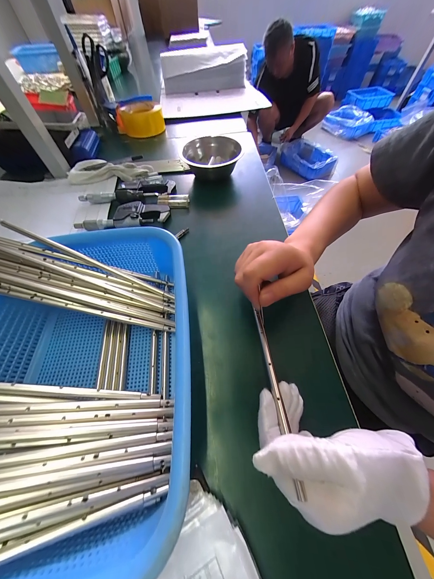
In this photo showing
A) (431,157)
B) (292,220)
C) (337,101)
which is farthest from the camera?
(337,101)

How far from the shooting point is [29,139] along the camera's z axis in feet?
1.215

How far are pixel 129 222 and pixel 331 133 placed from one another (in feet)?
7.700

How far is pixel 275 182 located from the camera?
0.956 meters

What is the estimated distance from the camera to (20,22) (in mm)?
1291

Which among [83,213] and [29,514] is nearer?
[29,514]

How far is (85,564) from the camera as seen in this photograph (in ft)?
0.389

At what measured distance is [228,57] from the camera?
674 mm

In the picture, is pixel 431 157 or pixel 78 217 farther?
pixel 78 217

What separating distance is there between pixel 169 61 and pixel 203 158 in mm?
528

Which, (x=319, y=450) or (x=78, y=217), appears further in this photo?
(x=78, y=217)

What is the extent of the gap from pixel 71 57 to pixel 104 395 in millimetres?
726

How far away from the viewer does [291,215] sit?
102.7 cm

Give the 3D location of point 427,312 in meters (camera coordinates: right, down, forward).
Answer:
(0.196, 0.022, 0.183)

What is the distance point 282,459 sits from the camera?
0.410 ft

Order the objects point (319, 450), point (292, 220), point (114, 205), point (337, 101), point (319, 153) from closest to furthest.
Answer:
point (319, 450) < point (114, 205) < point (292, 220) < point (319, 153) < point (337, 101)

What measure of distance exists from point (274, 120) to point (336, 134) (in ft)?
2.495

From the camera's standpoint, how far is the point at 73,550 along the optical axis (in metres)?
0.133

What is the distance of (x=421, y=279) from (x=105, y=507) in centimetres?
33.0

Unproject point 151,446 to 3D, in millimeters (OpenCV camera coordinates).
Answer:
(-57, 136, 167)

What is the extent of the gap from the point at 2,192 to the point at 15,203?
1.25 inches

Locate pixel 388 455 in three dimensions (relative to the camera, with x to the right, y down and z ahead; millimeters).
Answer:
(111, 108, 125)

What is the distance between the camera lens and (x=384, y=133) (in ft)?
5.469
